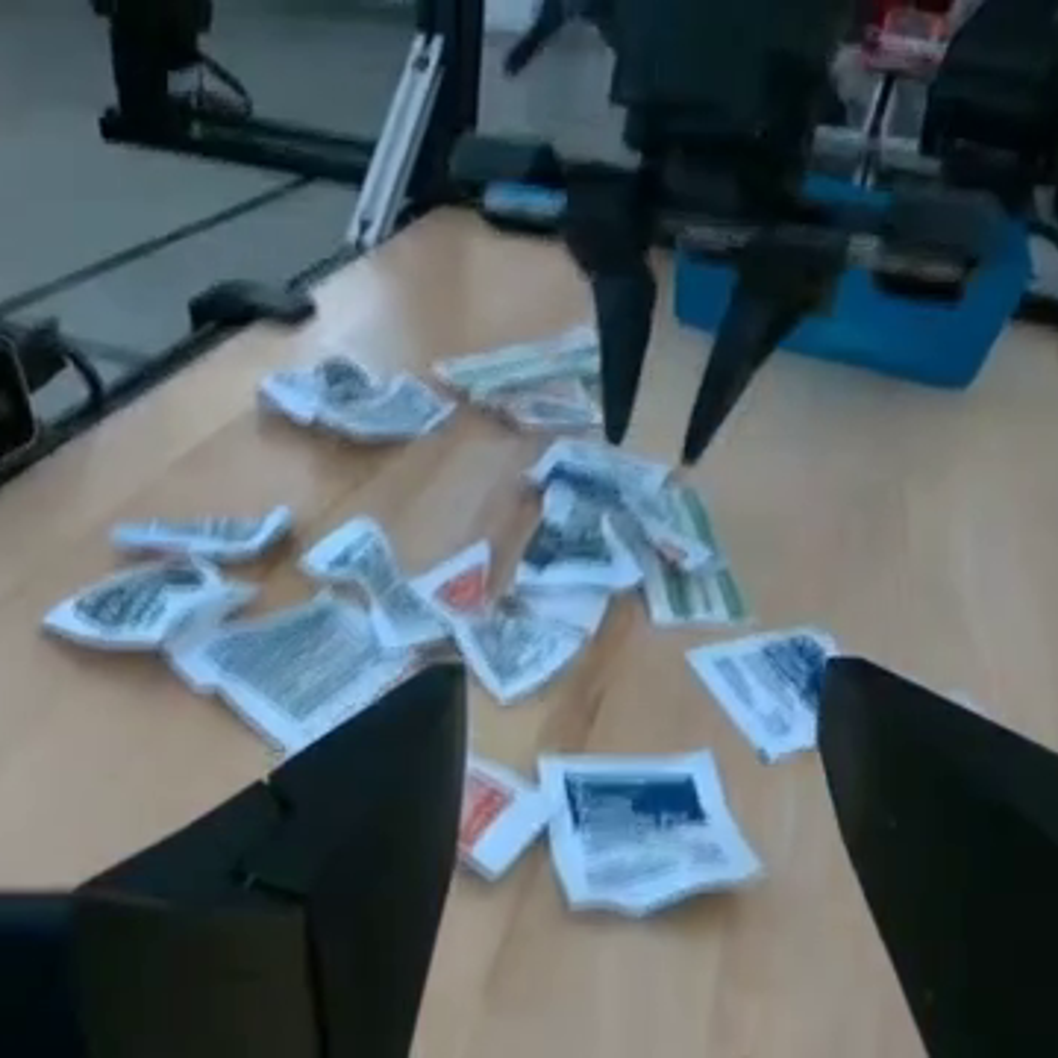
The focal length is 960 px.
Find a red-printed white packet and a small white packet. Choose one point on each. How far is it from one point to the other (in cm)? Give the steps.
Red-printed white packet: at (506, 806), depth ≈ 24.4 cm
Small white packet: at (650, 850), depth ≈ 23.9 cm
Difference across the image ≈ 3.8 cm
Depth difference = 24.4 - 23.9 = 0.5 cm
Distance = √(difference across the image² + depth difference²) = √(3.8² + 0.5²) = 3.8 cm
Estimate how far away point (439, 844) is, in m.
0.090
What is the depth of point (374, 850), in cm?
7.1
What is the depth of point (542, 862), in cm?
23.5
